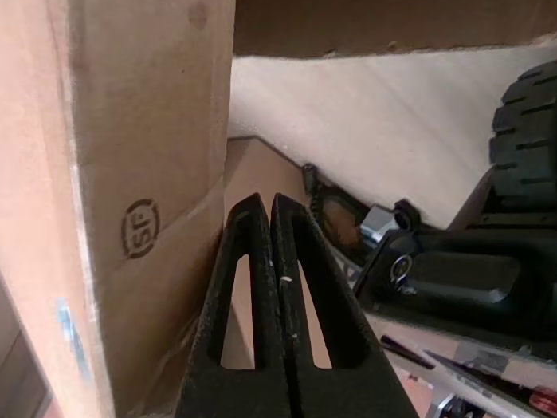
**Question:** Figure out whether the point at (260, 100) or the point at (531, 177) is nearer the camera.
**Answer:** point at (531, 177)

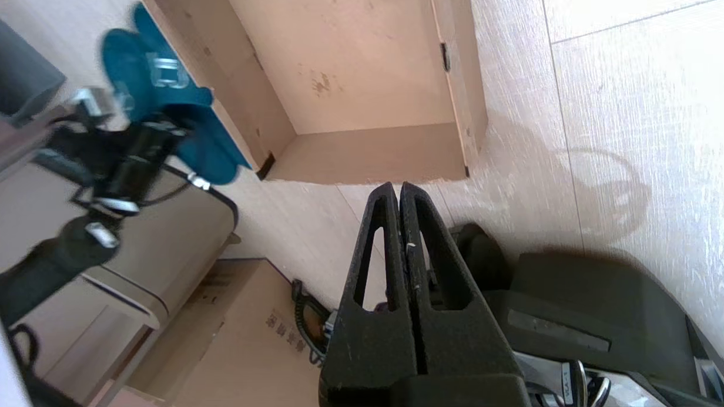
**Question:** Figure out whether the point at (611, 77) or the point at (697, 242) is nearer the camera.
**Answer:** point at (611, 77)

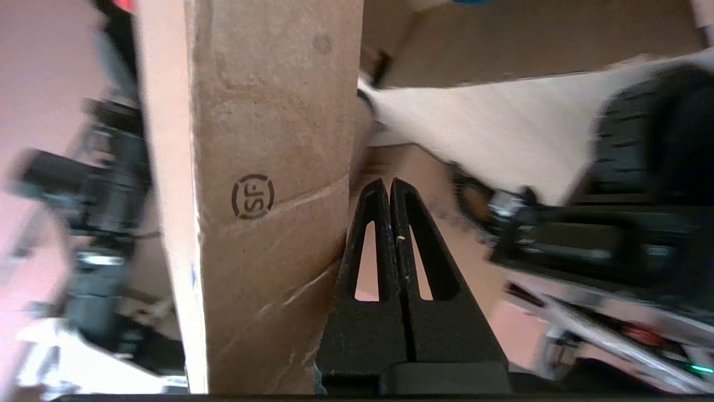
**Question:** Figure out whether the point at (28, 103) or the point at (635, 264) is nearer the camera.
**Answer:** point at (635, 264)

